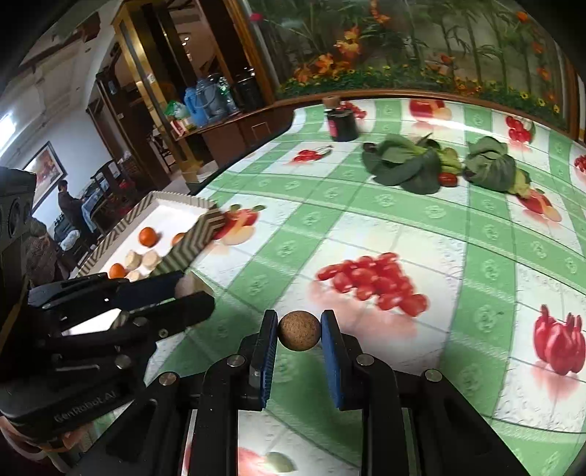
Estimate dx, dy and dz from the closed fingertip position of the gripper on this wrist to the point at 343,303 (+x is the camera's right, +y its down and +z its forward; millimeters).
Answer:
(37, -3, 42)

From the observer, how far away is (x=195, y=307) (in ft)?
0.392

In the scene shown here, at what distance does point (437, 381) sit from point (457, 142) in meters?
0.426

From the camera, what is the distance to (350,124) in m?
0.358

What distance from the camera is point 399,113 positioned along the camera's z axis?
35.6 cm

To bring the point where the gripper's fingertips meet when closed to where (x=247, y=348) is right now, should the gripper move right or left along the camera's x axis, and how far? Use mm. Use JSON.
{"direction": "left", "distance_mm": 21}

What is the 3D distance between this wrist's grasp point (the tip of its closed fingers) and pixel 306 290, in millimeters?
62

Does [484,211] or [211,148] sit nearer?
[484,211]

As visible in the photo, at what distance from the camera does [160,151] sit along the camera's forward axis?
341.7cm

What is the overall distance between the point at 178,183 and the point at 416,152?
3.529 metres

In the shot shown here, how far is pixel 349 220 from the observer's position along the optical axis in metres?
0.232

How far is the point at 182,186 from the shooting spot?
9.199ft

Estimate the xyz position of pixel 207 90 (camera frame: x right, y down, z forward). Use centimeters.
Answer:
(-58.8, -115.3, 112.8)

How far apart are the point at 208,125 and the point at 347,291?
5.487 ft

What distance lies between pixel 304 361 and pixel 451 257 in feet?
0.493

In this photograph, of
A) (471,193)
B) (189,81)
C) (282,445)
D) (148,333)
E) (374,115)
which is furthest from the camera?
(189,81)

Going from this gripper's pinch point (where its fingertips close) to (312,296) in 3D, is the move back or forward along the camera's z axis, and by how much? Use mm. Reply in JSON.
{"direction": "forward", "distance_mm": 54}

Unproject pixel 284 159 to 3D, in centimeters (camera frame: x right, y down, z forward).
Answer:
(-1.9, -19.0, 39.4)

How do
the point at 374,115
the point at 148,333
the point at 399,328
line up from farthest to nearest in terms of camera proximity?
the point at 374,115
the point at 399,328
the point at 148,333

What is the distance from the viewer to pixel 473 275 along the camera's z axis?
0.146 m

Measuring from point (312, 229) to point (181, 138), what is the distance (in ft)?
6.380

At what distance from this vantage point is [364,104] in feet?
1.293

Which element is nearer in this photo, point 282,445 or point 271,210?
point 282,445

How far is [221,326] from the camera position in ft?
0.616

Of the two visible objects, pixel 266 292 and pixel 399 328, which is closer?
pixel 399 328

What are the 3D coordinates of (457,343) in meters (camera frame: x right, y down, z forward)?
(0.113, 0.058, 0.120)

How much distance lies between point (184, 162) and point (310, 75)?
1558mm
